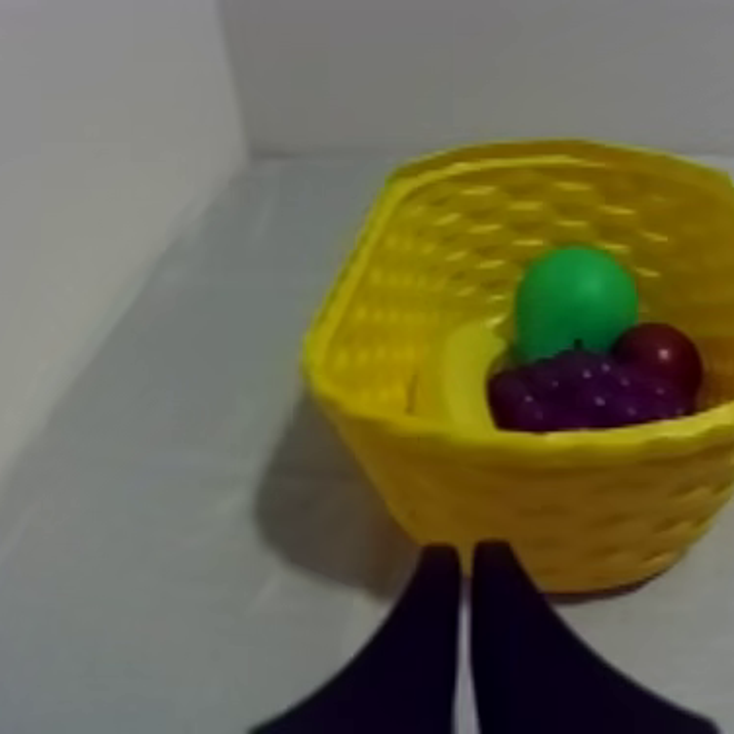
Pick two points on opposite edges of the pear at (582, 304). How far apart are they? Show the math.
Actual span ≈ 6.5 cm
Edges: (514, 304), (637, 304)
Span in pixels = 637 - 514 = 123 px
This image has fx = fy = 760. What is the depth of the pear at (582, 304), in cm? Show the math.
Distance = focal length * actual span / span in pixels = 760 * 6.5 / 123 = 40.2 cm
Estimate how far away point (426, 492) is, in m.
0.276
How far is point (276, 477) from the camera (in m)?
0.385
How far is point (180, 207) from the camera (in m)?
0.597
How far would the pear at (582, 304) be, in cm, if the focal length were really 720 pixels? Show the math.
Distance = focal length * actual span / span in pixels = 720 * 6.5 / 123 = 38.0 cm
